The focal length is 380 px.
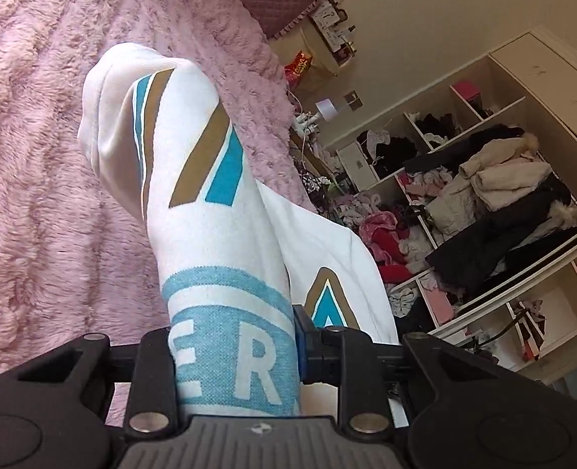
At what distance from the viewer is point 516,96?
2477 millimetres

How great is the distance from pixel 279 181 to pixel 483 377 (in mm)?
915

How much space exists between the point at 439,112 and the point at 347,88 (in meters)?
0.95

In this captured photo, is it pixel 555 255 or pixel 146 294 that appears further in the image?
pixel 555 255

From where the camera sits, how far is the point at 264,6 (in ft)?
5.71

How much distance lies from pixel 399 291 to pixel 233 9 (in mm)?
1879

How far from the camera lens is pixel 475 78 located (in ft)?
9.06

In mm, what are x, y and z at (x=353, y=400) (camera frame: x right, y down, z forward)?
(13, 33, 70)

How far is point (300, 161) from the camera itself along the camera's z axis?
1.61 metres

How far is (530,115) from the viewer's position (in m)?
2.39

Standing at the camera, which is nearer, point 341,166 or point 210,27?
point 210,27

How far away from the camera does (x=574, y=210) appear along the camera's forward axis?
75.63 inches

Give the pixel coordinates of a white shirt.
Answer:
(203,190)

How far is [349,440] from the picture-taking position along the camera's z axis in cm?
6.1

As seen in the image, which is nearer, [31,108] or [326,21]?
[31,108]

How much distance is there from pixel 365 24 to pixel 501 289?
6.296ft

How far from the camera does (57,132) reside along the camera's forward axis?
1.023ft

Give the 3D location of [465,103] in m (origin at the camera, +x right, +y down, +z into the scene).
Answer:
(1.453, -1.043, 2.690)
